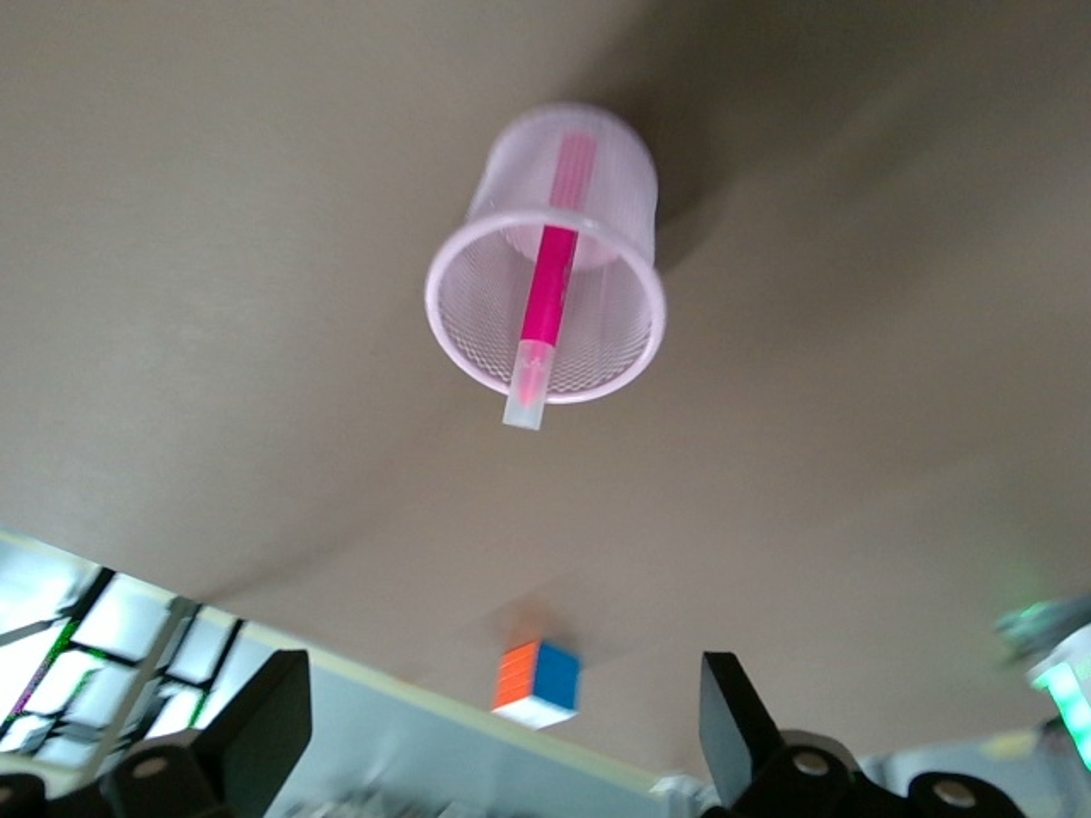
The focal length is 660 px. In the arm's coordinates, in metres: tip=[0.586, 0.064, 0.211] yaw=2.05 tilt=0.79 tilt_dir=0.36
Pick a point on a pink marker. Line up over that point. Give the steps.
Pink marker: at (551, 282)
Spot straight below the gripper: (568, 274)
Gap right in the picture ≈ -0.006 m
Gap up in the picture ≈ -0.001 m
Picture right, in the arm's axes = (cos(yaw), sin(yaw)) = (cos(2.05), sin(2.05)) = (-0.461, 0.887)
Picture up, in the arm's axes = (-sin(yaw), cos(yaw)) = (-0.887, -0.461)
Move = gap right × picture right + gap up × picture up = -0.006 × (-0.461, 0.887) + (-0.001) × (-0.887, -0.461) = (0.004, -0.005) m
Goal = tip + move = (0.586, 0.064) + (0.004, -0.005) = (0.590, 0.059) m
Length of the move = √(0.004² + (-0.005)²) = 0.006 m
Lined up already (within 0.02 m)? 0.006 < 0.02, so yes
